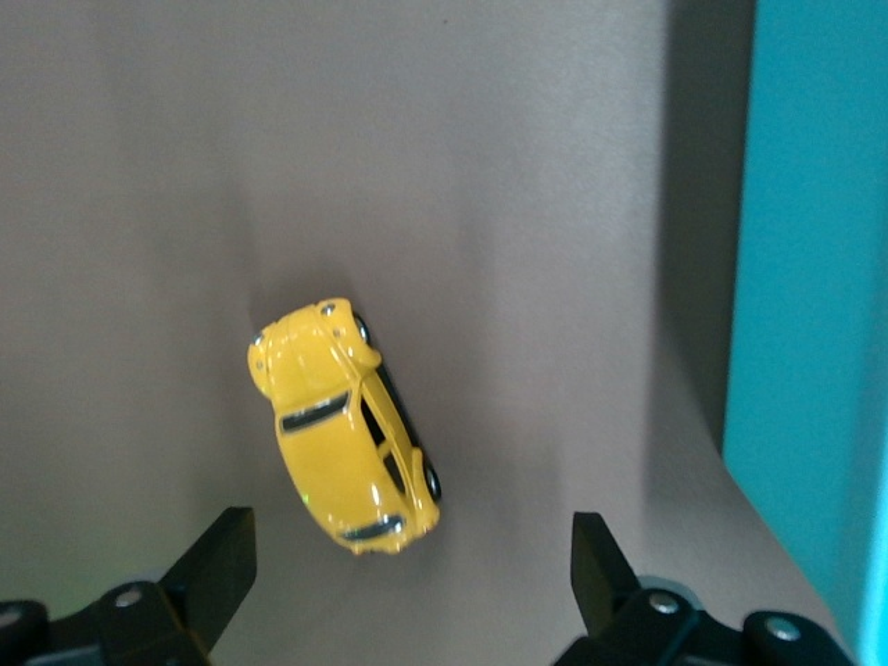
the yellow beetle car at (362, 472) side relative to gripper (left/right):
left
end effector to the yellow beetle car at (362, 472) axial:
3 centimeters
